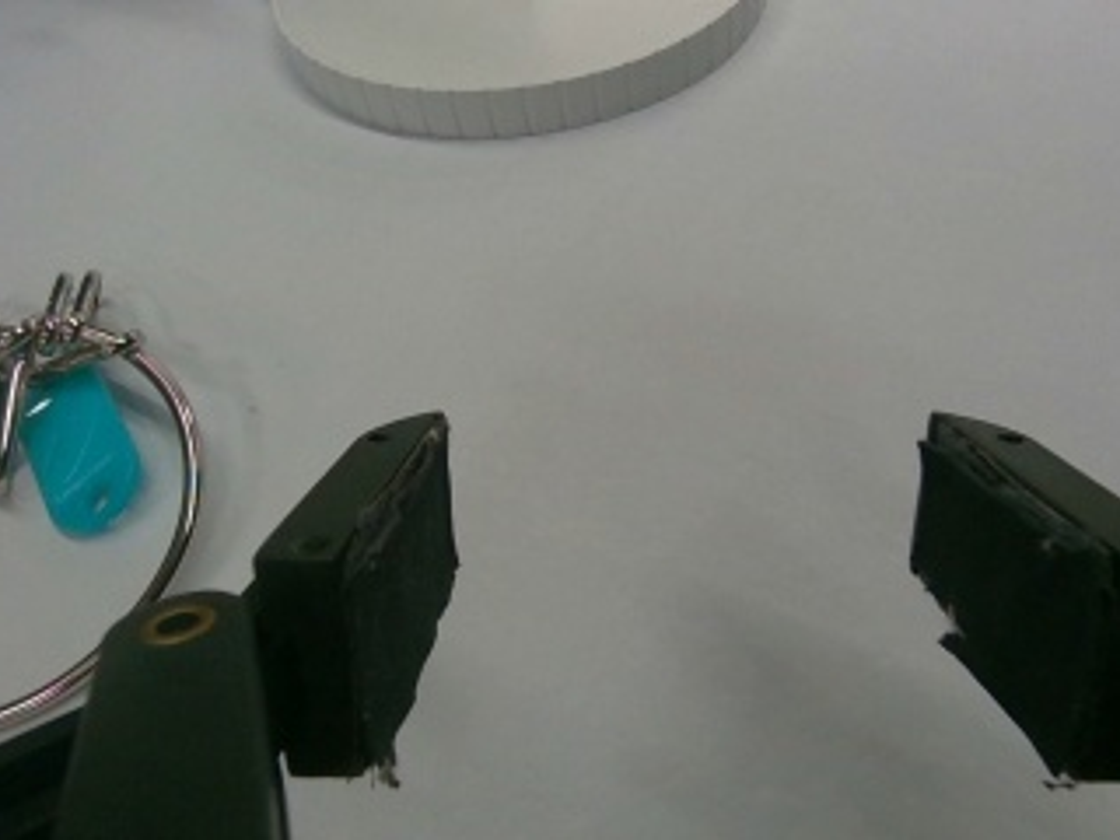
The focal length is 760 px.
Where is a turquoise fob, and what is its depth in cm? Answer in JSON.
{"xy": [75, 435], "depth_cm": 16.2}
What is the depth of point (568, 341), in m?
0.177
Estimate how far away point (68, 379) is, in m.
0.168
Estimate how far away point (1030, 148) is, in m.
0.204
